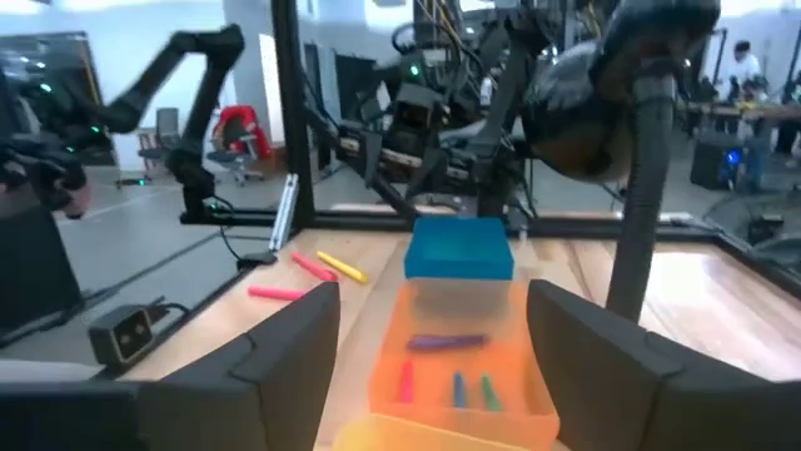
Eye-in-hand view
Query: In the tool frame, what is the left/right and up/down move toward the purple marker at [446, 338], in millimeters?
Result: right: 40 mm / down: 200 mm
Query: Is the purple marker at [446, 338] beyond where the jaws end up after a 100 mm advance along their pointing direction? True or false?
Result: true
